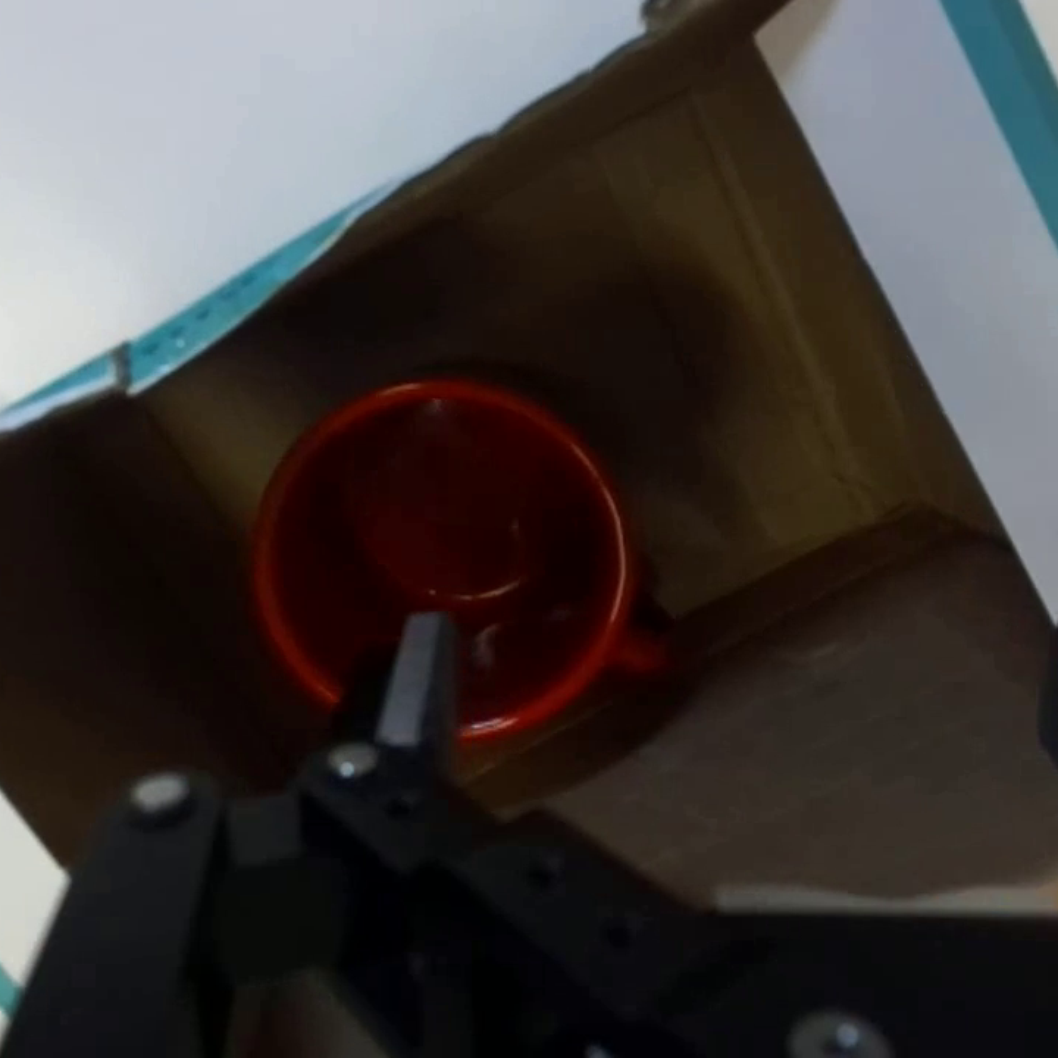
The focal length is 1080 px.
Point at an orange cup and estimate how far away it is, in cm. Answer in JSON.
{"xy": [447, 551], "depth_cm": 35.0}
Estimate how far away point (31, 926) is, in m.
0.200
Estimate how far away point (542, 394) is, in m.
0.339
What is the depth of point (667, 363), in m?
0.337
